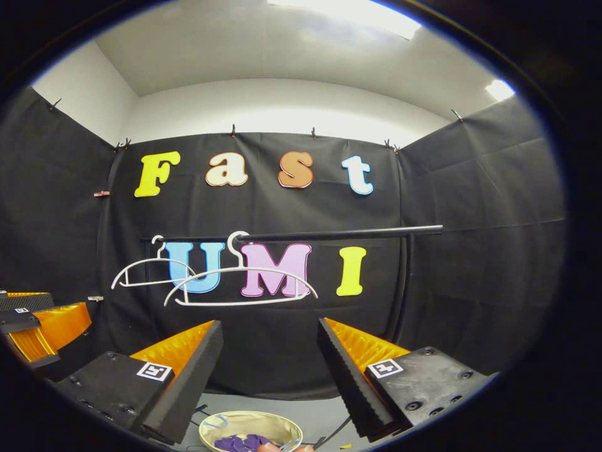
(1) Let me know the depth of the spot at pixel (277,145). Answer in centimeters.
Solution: ~109.4 cm
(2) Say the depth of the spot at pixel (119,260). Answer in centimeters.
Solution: ~75.8 cm
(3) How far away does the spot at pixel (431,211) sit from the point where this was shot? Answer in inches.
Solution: ~38.7 in
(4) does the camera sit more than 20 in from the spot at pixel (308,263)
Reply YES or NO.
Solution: YES
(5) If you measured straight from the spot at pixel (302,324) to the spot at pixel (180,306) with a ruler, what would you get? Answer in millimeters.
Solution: ~643 mm
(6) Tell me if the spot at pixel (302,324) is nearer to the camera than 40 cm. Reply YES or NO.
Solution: NO
